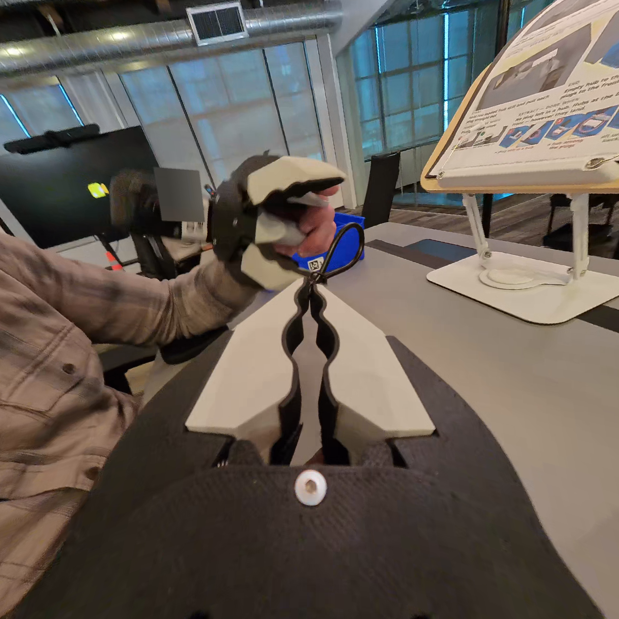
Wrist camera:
Tell me by how much the point at (183, 307) is farther from the camera than the point at (111, 390). Roughly is fine. 3 inches
which of the point at (578, 354) and the point at (182, 122) does the camera see from farther away The point at (182, 122)
Roughly how much farther back than the point at (609, 119) is the point at (94, 259)? Roughly is fine. 147 inches
The point at (335, 132) is how far from the camera? Roughly is fine. 193 inches
Please estimate how far the point at (183, 307) lies from the point at (94, 259). Roughly is fine. 188 inches
In the actual world, the point at (335, 132) is how far from the point at (182, 122)? Roughly is fine. 104 inches
What's the spatial distance between the point at (578, 354) and the point at (111, 390)? Roughly is fine. 23 inches
